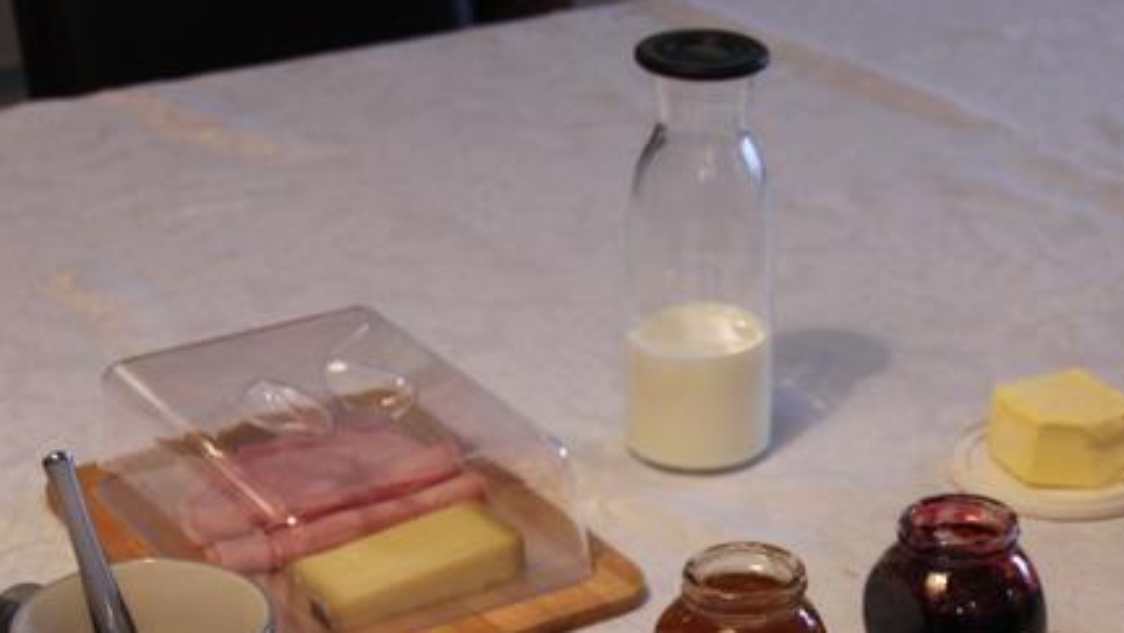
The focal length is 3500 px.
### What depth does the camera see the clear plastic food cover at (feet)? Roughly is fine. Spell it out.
Five feet

